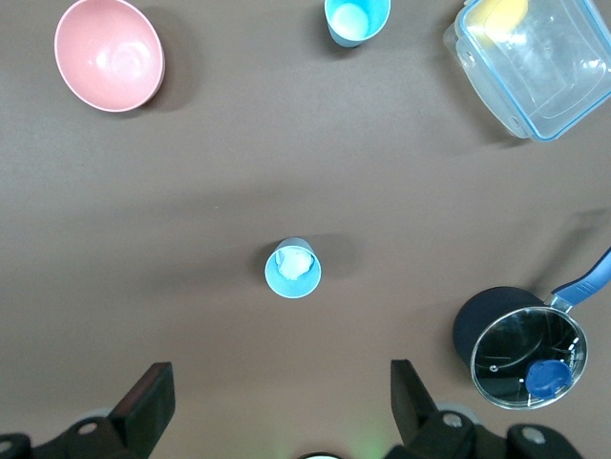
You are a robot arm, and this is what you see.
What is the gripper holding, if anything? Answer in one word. Nothing
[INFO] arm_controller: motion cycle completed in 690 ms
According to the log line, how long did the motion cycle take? 690 ms
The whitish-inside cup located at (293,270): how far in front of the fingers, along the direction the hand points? Still 400 millimeters.
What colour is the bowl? The bowl is pink.
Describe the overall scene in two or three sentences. Several kitchen items are spread out on a plain grey-brown surface, including a pink bowl, two light blue cups, a clear plastic container with something yellow in it, and a dark pot with a blue handle. Two dark gripper fingers reach in from the bottom edge.
